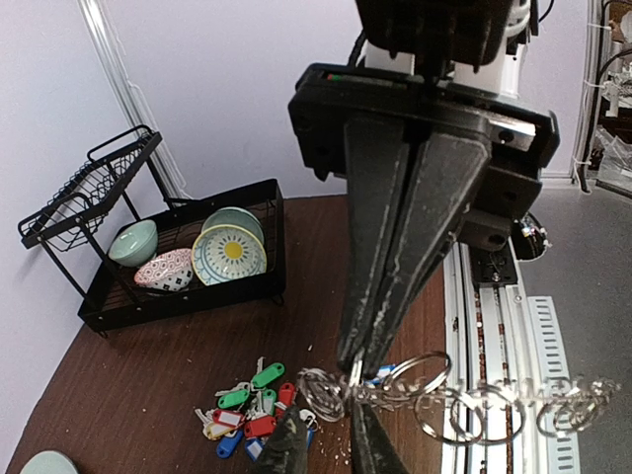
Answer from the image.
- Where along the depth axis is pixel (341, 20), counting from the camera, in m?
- 0.507 m.
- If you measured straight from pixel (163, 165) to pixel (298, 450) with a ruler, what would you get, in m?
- 0.909 m.
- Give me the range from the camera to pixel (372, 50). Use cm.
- 10.6 cm.
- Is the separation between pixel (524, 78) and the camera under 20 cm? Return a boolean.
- False
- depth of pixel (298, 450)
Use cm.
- 6.7 cm.
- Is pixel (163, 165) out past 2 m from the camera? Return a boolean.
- False
